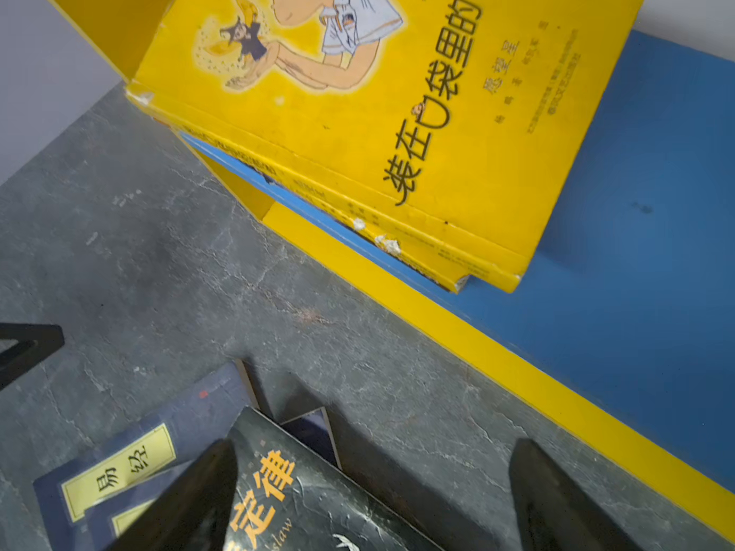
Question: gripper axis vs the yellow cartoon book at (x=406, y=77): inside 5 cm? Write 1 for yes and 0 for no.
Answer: 0

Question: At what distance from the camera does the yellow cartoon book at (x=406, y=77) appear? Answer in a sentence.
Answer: Measured from the camera, the yellow cartoon book at (x=406, y=77) is 14.6 cm away.

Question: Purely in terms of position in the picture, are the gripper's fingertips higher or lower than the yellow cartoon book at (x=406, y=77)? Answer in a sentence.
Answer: In the picture, the gripper's fingertips appear lower than the yellow cartoon book at (x=406, y=77).

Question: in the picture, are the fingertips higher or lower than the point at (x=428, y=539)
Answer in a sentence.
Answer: In the picture, the fingertips appear higher than the point at (x=428, y=539).

